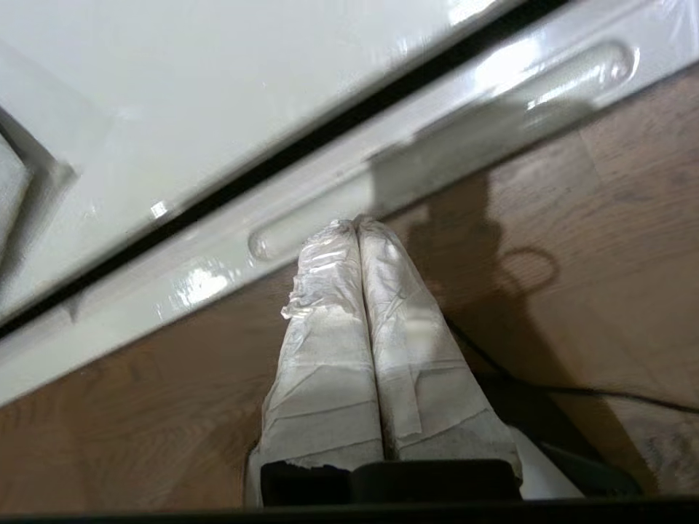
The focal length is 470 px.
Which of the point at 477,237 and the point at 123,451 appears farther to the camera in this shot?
the point at 123,451

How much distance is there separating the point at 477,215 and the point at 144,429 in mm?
844

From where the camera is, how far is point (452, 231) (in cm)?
72.6

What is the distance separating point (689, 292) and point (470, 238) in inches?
11.53

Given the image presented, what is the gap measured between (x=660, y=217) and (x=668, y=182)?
0.151ft

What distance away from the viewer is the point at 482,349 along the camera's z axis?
76.3 centimetres

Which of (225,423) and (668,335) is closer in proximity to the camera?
(668,335)

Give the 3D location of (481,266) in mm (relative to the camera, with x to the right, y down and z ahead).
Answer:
(199, 8, 728)

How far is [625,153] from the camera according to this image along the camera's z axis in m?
0.637

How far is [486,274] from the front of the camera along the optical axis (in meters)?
0.729

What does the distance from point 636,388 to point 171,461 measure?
2.984 feet

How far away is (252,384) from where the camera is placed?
0.894 meters

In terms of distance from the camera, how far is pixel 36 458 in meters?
1.166

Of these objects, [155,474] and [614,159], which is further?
[155,474]

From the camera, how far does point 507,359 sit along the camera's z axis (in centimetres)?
75.6

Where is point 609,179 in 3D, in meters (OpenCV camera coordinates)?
(0.346, -0.110, 0.651)

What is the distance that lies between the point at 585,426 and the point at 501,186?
398 millimetres

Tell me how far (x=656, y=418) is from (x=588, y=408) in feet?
0.295

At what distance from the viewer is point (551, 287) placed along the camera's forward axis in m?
0.708

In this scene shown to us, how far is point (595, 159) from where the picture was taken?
64.8 cm

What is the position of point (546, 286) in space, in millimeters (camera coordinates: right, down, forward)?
(288, 36, 709)
